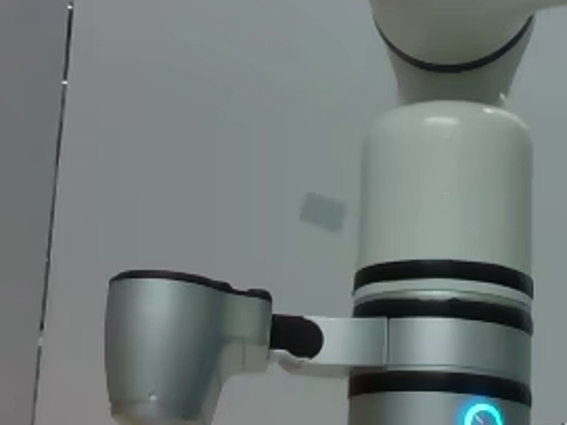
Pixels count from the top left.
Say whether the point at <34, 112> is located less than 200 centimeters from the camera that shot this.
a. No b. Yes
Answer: b.
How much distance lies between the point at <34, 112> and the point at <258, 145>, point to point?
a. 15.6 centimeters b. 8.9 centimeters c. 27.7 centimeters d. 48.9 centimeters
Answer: a.
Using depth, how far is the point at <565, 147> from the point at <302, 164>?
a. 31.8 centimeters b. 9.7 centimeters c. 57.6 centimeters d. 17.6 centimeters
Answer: d.
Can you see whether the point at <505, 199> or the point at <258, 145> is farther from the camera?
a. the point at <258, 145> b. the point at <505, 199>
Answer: a.
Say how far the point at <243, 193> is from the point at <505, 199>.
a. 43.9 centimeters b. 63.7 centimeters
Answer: a.
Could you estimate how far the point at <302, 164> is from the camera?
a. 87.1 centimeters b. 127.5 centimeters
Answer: a.
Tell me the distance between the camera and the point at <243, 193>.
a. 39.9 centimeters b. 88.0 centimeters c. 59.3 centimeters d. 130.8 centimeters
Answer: b.
